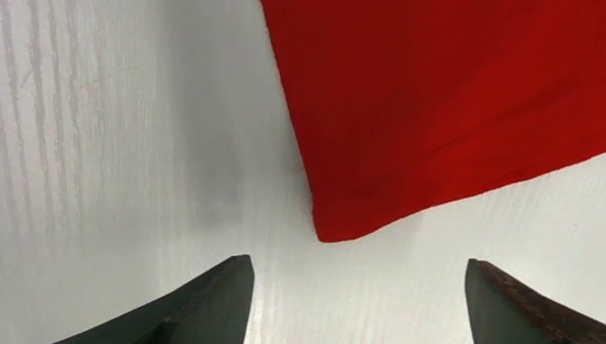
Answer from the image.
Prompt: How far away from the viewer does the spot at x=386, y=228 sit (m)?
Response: Roughly 0.179 meters.

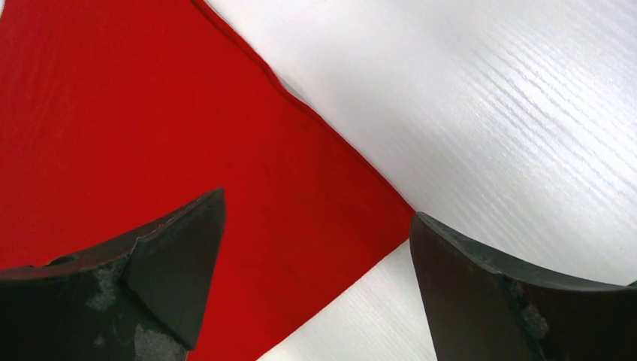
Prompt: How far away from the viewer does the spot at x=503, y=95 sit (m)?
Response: Roughly 0.180 meters.

